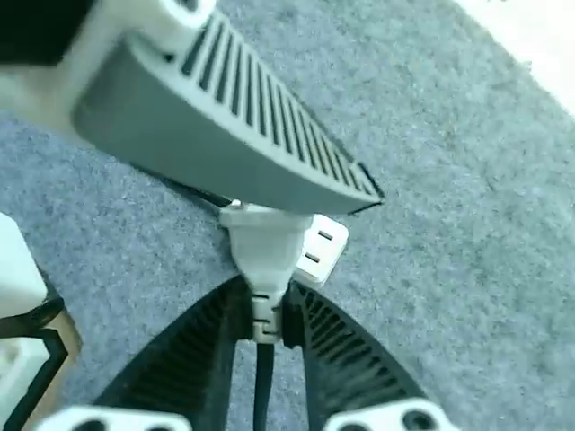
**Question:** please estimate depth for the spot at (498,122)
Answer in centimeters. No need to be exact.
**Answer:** 23 centimeters or so.

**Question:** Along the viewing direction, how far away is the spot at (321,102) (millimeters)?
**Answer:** It's roughly 227 millimeters from the lens.

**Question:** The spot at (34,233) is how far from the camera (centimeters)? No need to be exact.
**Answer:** 19 centimeters from the camera.

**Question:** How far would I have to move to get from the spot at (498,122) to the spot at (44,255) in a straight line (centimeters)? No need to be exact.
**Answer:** It's about 25 centimeters.

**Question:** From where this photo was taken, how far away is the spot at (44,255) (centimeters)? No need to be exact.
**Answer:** 19 centimeters.

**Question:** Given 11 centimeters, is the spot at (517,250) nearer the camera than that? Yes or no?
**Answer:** No

